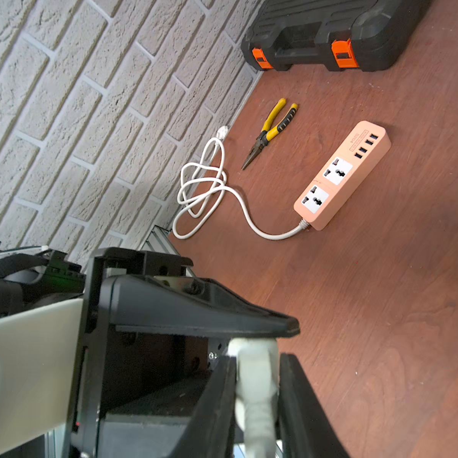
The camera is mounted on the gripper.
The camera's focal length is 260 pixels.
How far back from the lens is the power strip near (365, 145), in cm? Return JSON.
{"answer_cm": 36.4}
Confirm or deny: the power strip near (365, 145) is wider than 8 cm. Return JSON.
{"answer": false}
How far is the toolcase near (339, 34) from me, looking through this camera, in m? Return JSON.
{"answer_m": 0.407}
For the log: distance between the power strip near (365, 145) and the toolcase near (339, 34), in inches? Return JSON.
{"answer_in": 7.2}
